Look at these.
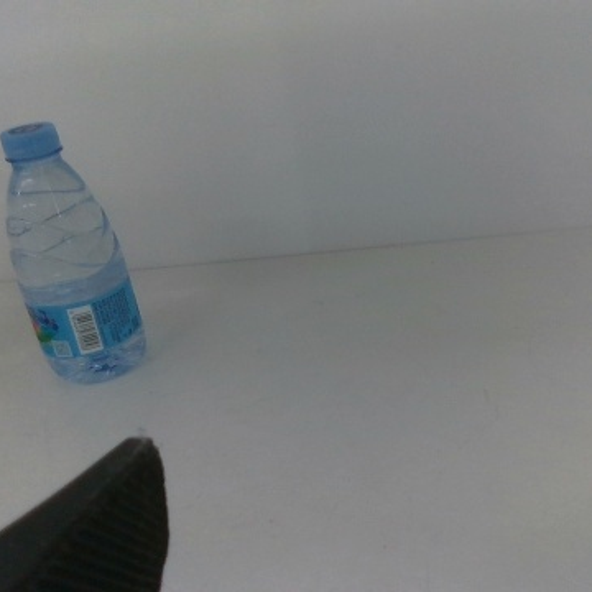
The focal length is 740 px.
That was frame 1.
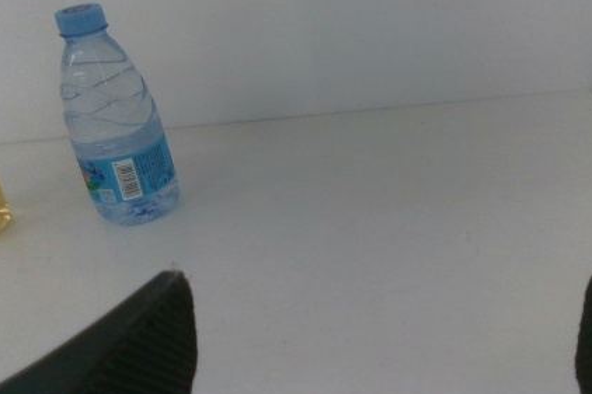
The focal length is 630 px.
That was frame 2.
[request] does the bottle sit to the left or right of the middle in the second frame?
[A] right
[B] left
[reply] [B]
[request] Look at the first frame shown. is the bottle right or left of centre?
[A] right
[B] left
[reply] [B]
